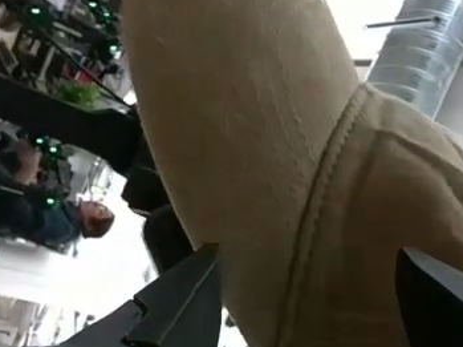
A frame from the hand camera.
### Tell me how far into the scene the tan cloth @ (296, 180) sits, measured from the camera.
12 centimeters

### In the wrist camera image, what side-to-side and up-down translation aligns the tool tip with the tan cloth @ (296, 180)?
Left: 1 centimeter / up: 2 centimeters

